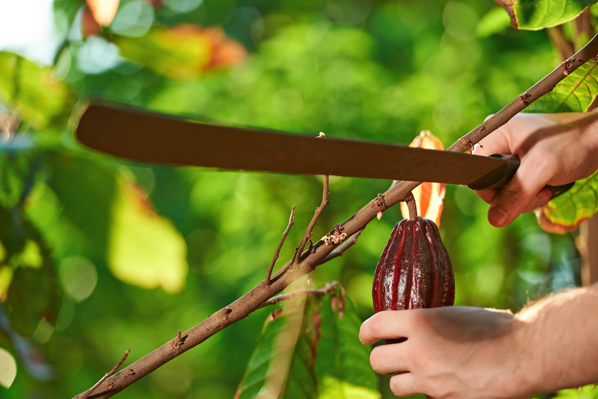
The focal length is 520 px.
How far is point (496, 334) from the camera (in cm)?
54.1
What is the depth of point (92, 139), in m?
0.40
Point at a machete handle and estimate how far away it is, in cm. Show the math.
Location: (507, 175)
Edge pixels: (467, 184), (572, 184)
Apparent span = 572 - 467 = 105 px
Physical span ≈ 13.1 cm
Distance = focal length × physical span / apparent span = 520 × 13.1 / 105 = 64.9 cm
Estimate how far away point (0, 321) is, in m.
0.95
